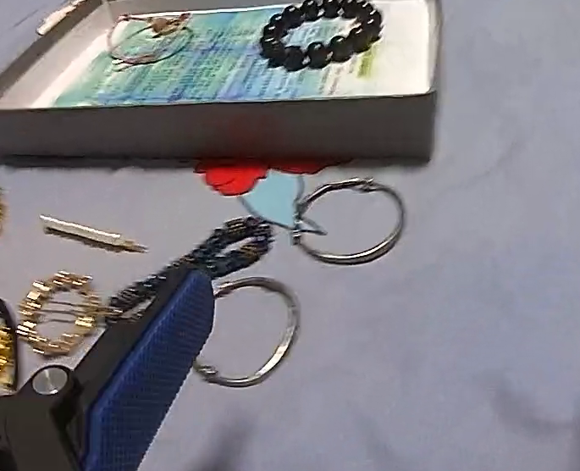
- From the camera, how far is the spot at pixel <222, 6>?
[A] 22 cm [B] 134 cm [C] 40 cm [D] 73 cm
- [C]
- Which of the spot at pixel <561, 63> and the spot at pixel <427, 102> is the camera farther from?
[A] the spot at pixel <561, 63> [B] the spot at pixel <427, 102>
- [A]
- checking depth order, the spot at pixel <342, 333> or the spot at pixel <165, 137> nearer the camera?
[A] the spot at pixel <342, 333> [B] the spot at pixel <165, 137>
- [A]
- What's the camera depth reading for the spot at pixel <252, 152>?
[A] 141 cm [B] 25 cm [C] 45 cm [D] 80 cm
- [B]
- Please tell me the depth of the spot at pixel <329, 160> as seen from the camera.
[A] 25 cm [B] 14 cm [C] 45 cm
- [A]
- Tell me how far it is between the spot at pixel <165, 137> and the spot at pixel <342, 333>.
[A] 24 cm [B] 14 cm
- [B]
